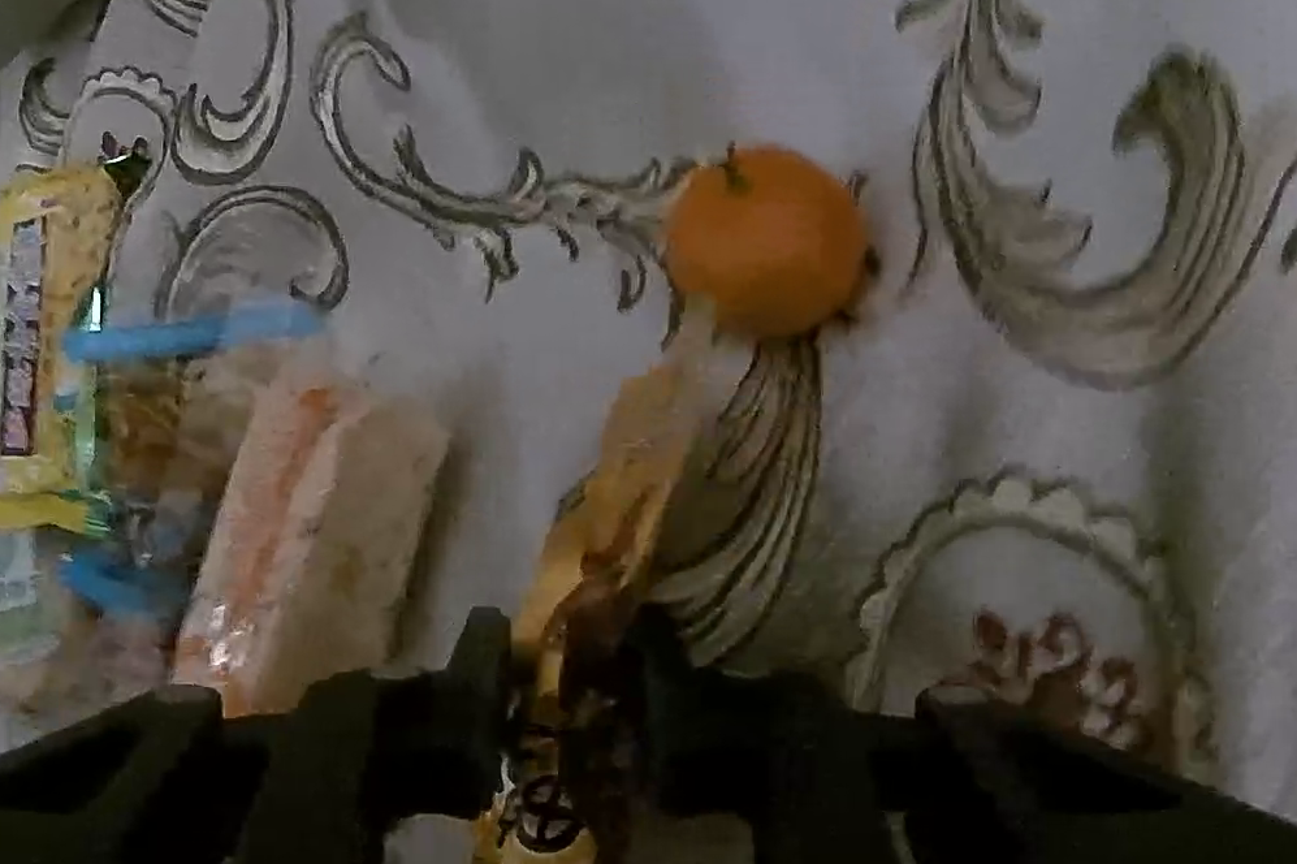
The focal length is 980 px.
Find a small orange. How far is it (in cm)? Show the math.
Position in the image: (764, 230)
Endpoints: (685, 184), (851, 302)
Apparent size = sqrt((851 - 685)^2 + (302 - 184)^2) = 204 px
Actual size: about 3.7 cm
Depth = focal length * actual size / apparent size = 980 * 3.7 / 204 = 17.8 cm
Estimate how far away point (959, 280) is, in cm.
15.9
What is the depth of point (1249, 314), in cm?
11.3
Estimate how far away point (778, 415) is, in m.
0.171
